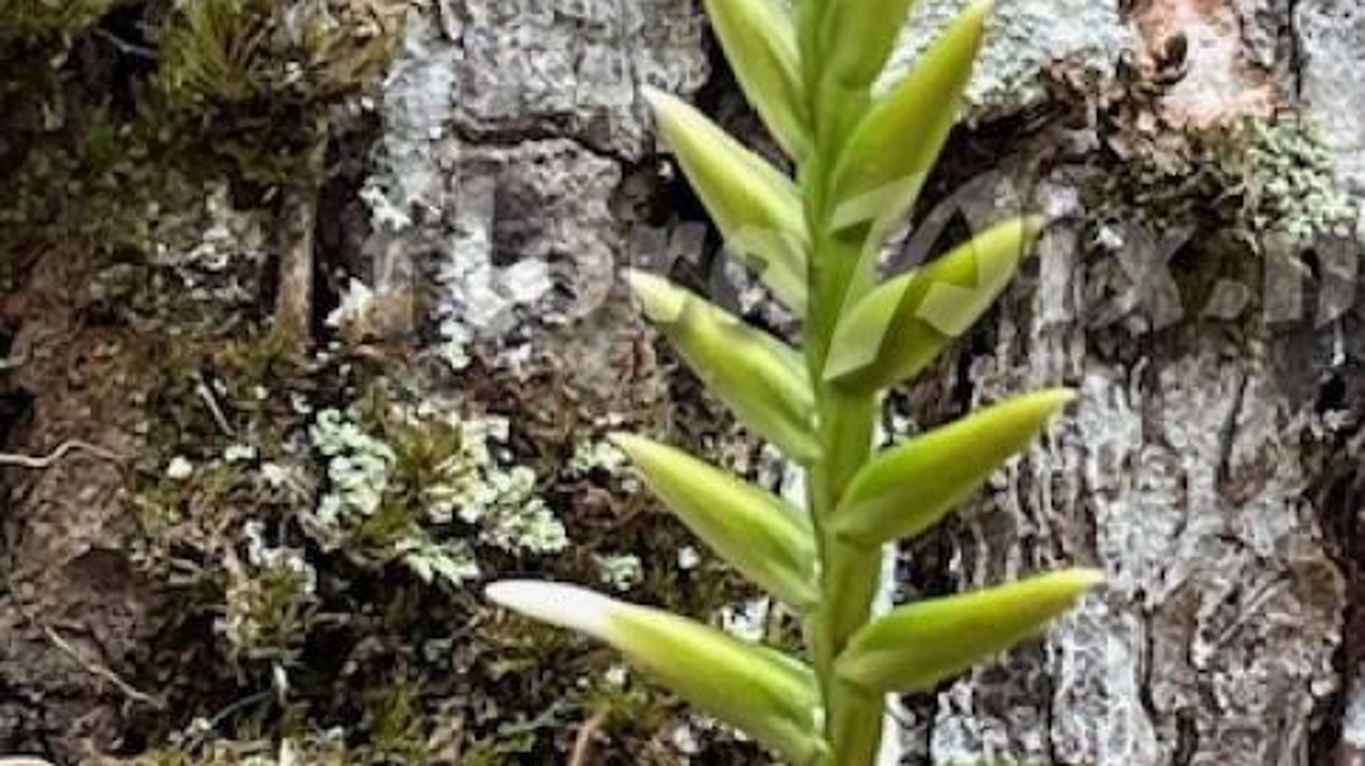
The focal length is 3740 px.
Looking through the camera, the epiphyte plant seen at (849, 354) is about 13 inches away.
Looking through the camera, the pointed green bract seen at (685, 660) is about 13 inches away.
